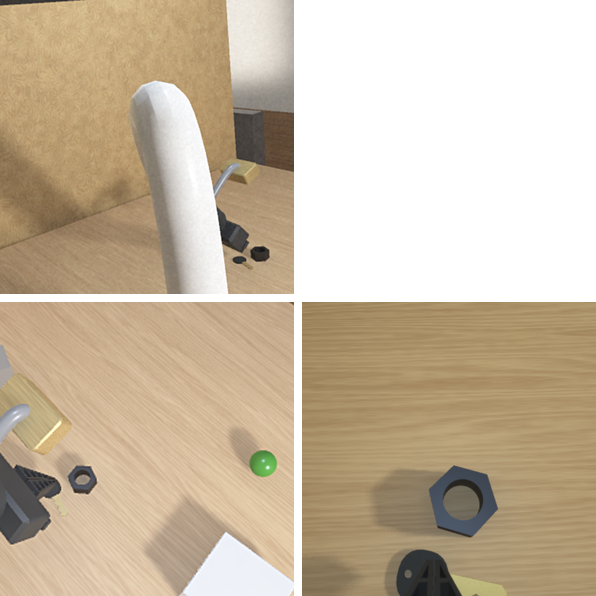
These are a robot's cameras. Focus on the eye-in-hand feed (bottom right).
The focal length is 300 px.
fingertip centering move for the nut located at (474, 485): Right by 2.1 cm, up by 2.4 cm
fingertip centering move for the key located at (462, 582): Right by 1.4 cm, down by 1.9 cm
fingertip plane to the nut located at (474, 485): 3.5 cm
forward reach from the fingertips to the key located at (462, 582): 1.2 cm
